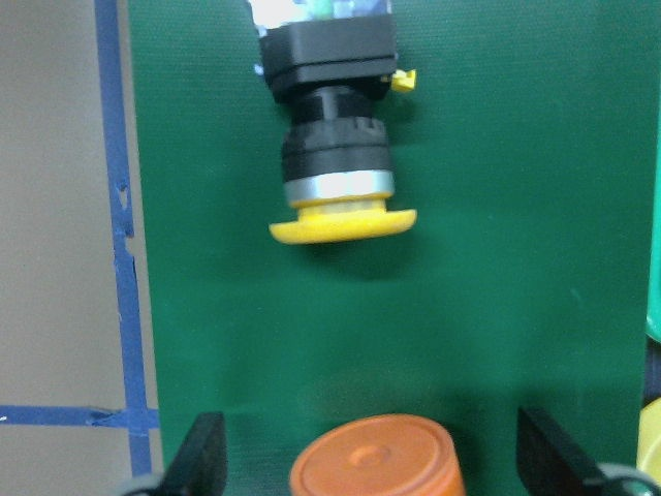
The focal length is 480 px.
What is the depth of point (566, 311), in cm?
14.2
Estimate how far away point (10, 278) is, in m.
0.225
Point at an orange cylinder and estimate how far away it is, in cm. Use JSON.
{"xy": [374, 459], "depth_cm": 13.3}
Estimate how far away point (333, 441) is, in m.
0.145
